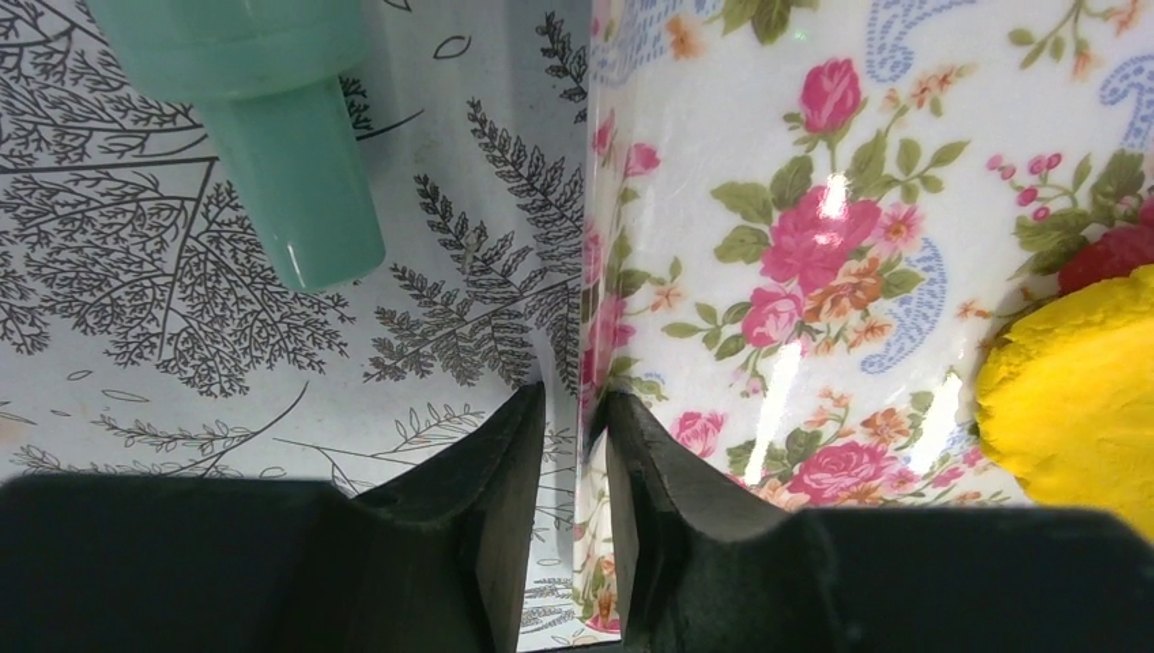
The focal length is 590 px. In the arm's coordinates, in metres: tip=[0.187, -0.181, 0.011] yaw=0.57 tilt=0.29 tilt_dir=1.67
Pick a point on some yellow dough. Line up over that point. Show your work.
Yellow dough: pixel (1067, 374)
Spot straight below the gripper: (569, 396)
Gap right in the image ≈ 0.121 m
Gap up in the image ≈ 0.011 m
Image right, in the arm's axes = (cos(yaw), sin(yaw)) = (cos(0.57), sin(0.57)) = (0.842, 0.540)
Image up, in the arm's axes = (-sin(yaw), cos(yaw)) = (-0.540, 0.842)
Move = gap right × image right + gap up × image up = 0.121 × (0.842, 0.540) + 0.011 × (-0.540, 0.842) = (0.096, 0.075) m
Goal = tip + move = (0.187, -0.181) + (0.096, 0.075) = (0.283, -0.106) m
Length of the move = √(0.096² + 0.075²) = 0.122 m
Lined up already (within 0.02 m)? 0.122 ≥ 0.02, so no
